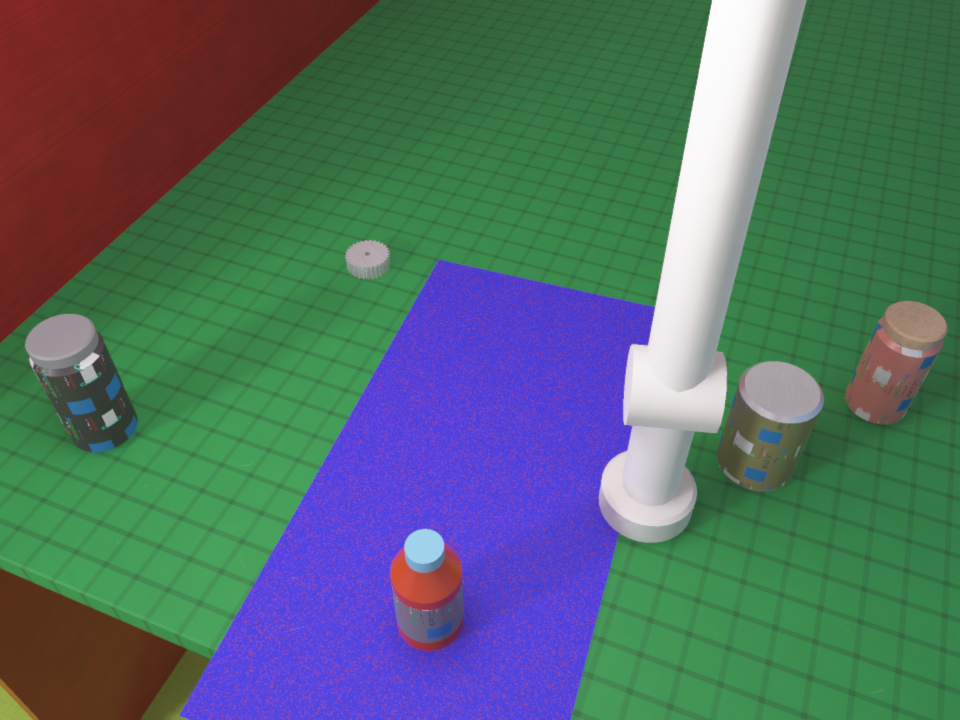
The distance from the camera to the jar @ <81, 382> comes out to 790 millimeters.
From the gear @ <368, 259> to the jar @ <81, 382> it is 368 millimeters.
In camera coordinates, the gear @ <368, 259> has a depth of 1042 millimeters.
